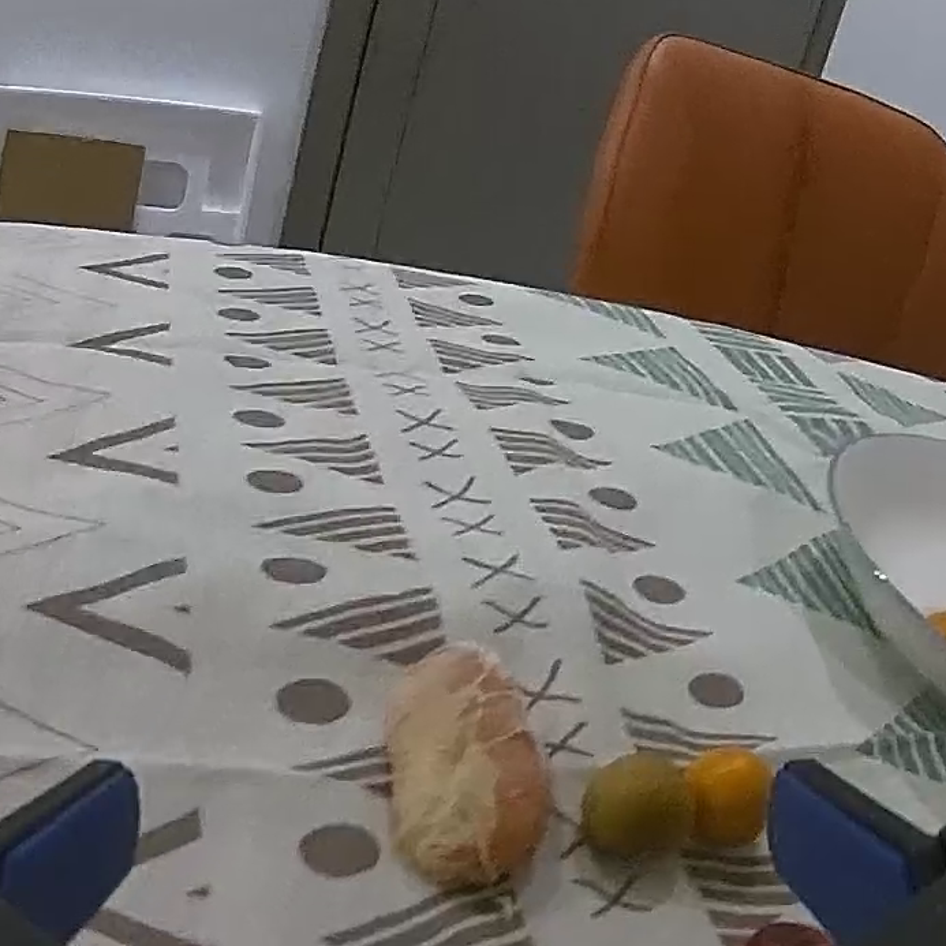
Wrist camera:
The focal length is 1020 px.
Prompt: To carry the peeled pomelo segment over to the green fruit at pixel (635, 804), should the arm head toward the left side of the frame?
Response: No.

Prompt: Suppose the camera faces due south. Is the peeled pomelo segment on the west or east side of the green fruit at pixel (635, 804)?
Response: East.

